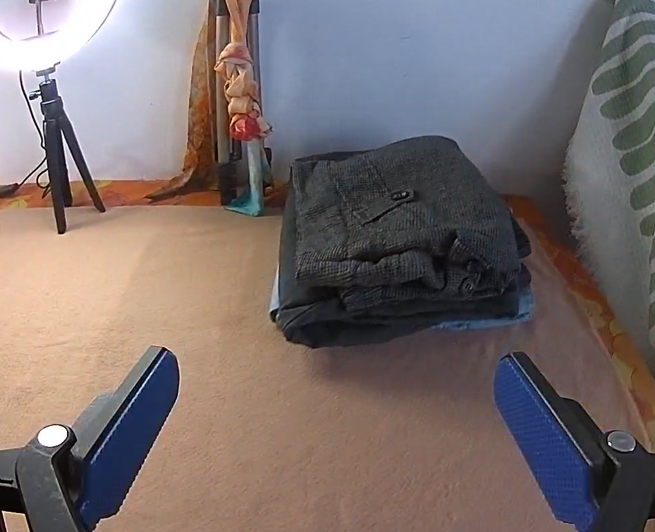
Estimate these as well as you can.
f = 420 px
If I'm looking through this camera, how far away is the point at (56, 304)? Roughly 39.0 cm.
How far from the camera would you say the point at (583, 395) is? Roughly 33.6 cm.
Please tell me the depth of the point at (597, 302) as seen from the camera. Roughly 44.8 cm.
